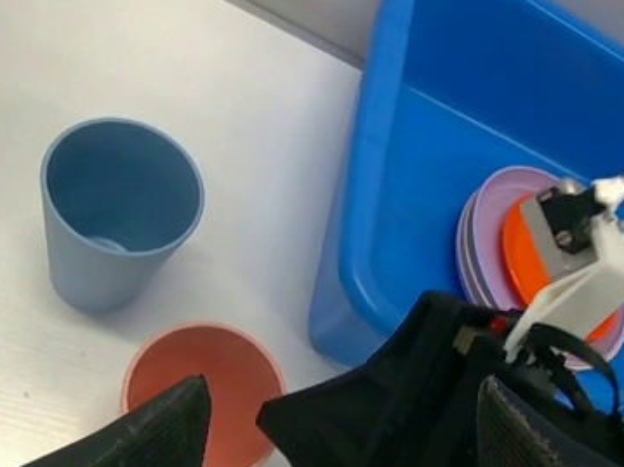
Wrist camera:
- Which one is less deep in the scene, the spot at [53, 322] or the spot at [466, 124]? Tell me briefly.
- The spot at [53, 322] is closest.
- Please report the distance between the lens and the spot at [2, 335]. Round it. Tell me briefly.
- Roughly 45 centimetres from the viewpoint.
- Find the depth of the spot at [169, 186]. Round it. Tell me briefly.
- The depth is 43 centimetres.
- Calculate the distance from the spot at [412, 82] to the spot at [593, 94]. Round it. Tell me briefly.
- Just about 18 centimetres.
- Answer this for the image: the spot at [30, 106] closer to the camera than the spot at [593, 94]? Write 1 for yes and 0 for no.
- 1
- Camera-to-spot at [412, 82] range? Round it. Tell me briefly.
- Looks like 69 centimetres.
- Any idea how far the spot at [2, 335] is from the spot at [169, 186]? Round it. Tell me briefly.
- ~15 centimetres
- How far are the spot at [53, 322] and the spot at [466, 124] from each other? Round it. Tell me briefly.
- roughly 45 centimetres
